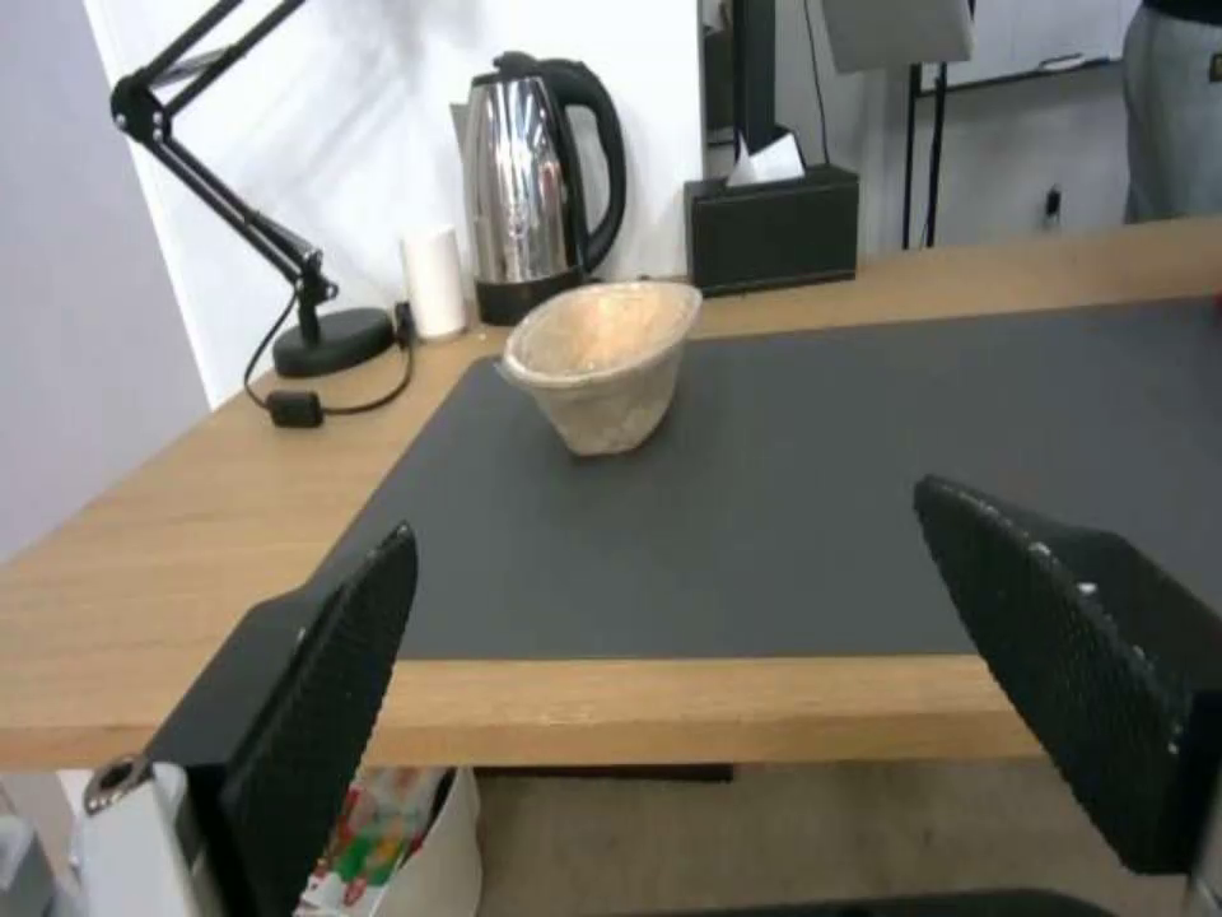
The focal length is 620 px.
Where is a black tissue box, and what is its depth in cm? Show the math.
Position in the image: (774, 233)
Edges: (686, 240), (857, 219)
Size in the image = sqrt((857 - 686)^2 + (240 - 219)^2) = 172 px
Physical size ≈ 20.5 cm
Depth = focal length * physical size / size in the image = 620 * 20.5 / 172 = 73.9 cm
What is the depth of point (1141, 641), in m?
0.07
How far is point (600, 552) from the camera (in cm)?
37.0
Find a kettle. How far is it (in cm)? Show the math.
Position in the image: (536, 246)
Edges: (465, 190), (625, 183)
Size in the image = sqrt((625 - 465)^2 + (190 - 183)^2) = 160 px
Physical size ≈ 20.0 cm
Depth = focal length * physical size / size in the image = 620 * 20.0 / 160 = 77.5 cm
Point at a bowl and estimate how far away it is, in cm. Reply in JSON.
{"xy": [618, 322], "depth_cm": 56.0}
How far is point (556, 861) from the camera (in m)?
1.15
